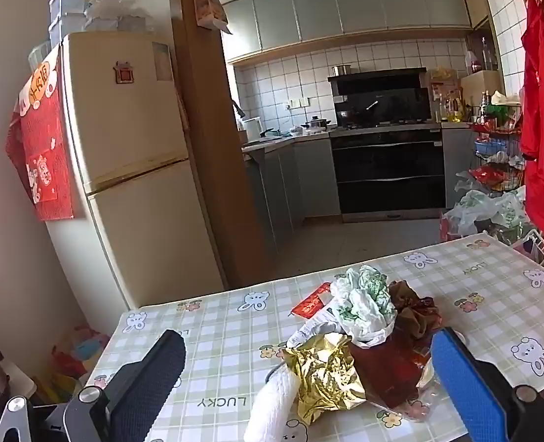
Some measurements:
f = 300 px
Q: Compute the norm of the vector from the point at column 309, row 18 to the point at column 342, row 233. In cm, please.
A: Close to 193.2 cm.
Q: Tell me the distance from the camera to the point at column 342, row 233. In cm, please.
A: I'd estimate 235.9 cm.
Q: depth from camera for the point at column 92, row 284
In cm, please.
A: 93.8 cm.
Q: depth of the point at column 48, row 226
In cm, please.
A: It's about 96.8 cm away.
